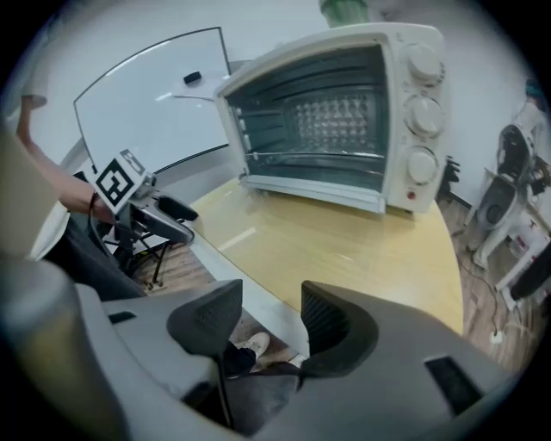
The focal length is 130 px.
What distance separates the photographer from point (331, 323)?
6.6cm

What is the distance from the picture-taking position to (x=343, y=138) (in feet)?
1.120

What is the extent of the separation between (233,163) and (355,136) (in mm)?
1087

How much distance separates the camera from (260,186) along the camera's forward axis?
31.0 centimetres

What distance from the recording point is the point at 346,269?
0.439 feet

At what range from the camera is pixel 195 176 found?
3.489 ft

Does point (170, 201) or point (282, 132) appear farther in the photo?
point (282, 132)

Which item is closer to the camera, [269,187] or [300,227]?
[300,227]

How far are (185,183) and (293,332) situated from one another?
4.433 ft

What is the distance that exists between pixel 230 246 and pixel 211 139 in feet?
2.894

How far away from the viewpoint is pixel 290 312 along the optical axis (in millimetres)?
112

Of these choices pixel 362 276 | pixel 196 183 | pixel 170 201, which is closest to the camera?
pixel 362 276

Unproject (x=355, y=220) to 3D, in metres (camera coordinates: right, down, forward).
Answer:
(0.130, 0.005, 0.187)

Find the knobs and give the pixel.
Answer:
(421, 113)

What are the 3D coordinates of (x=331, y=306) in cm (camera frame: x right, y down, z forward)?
(3.6, 5.6, 6.9)

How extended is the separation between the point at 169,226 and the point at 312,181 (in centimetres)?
27.0

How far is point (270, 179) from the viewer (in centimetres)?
30.7

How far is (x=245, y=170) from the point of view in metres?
0.344
